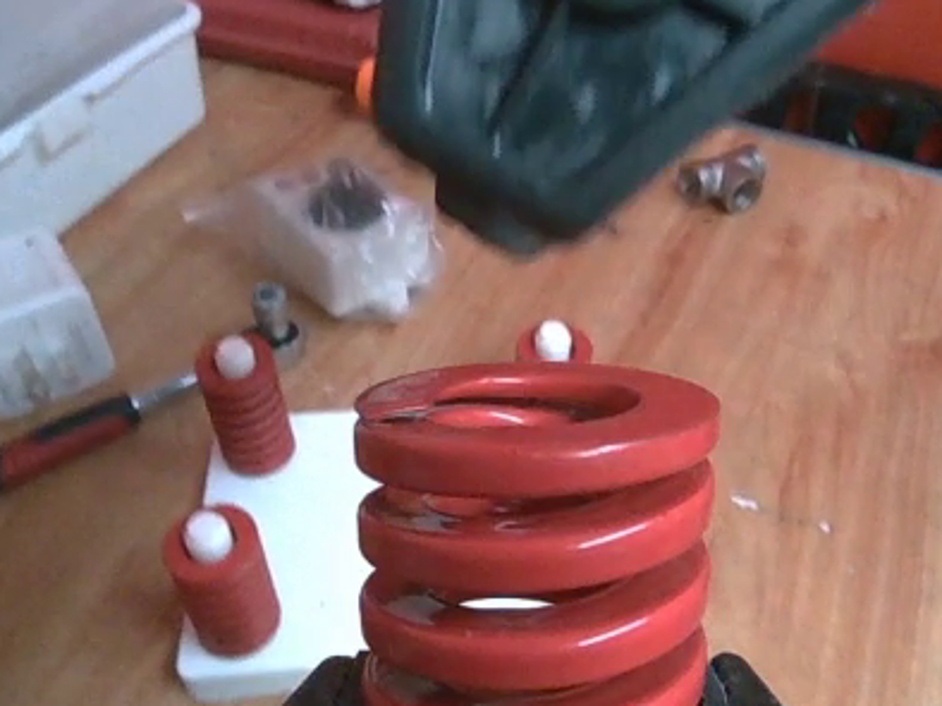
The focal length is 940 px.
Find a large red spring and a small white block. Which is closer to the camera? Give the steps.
Large red spring: pixel (529, 532), depth ≈ 6.3 cm
Small white block: pixel (302, 508), depth ≈ 36.8 cm
Compare the depths: 6.3 < 36.8
Answer: large red spring
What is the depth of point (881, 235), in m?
0.53
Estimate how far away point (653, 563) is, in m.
0.07
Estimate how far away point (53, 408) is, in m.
0.42
